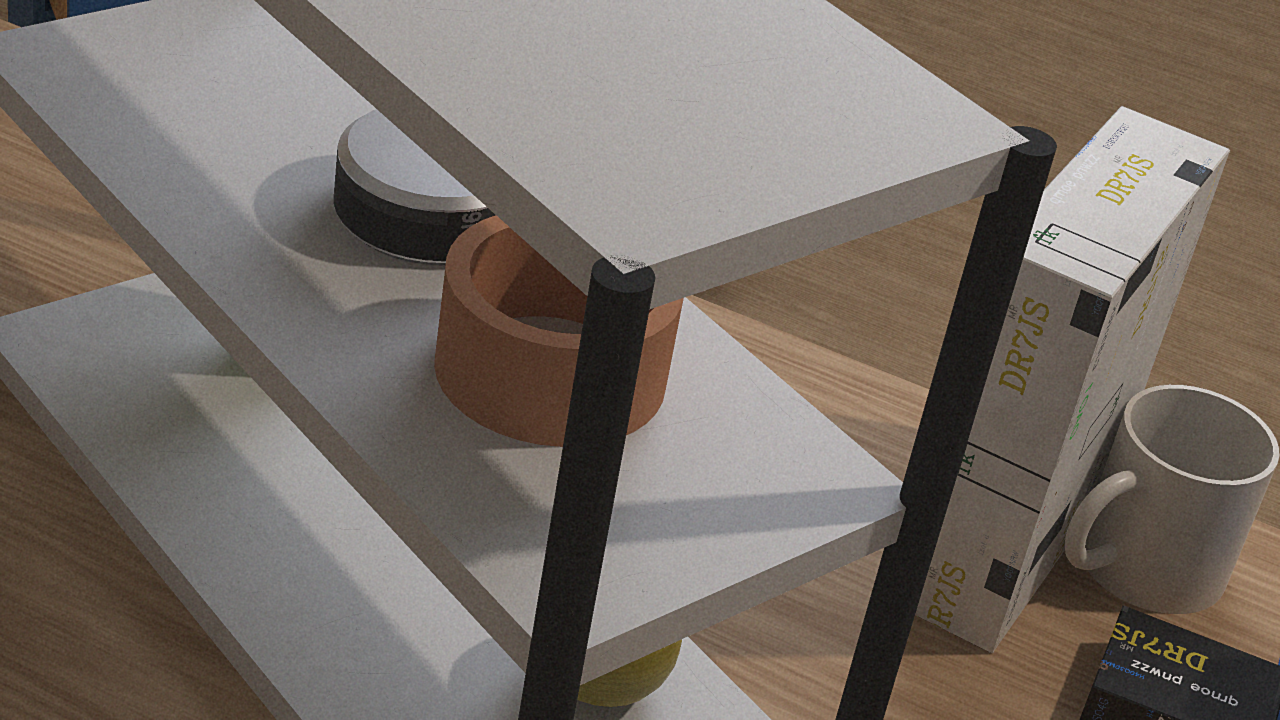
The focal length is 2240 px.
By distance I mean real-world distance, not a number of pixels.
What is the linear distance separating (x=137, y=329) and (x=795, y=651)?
1.250 feet

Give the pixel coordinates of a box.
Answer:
(1068, 364)

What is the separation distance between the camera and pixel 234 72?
1.061 metres

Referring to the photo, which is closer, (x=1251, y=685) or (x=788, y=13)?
(x=788, y=13)

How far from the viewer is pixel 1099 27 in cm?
369.6

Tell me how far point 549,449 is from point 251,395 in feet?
1.013

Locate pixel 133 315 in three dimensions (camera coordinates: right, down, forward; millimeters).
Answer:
(-265, -23, 1173)

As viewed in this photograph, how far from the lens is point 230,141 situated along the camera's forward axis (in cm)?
101.3

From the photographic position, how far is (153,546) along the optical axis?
1045 mm

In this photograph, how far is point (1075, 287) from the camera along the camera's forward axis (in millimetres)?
969

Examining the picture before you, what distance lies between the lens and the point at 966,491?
105.1cm

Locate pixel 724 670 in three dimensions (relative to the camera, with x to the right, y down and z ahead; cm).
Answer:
(4.0, 14.6, 105.4)

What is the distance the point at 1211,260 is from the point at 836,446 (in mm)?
2386

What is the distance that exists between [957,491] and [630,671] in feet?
0.628

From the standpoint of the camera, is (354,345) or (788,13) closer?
(788,13)

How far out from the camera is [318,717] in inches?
38.12

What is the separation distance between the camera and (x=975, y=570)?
107.0 cm
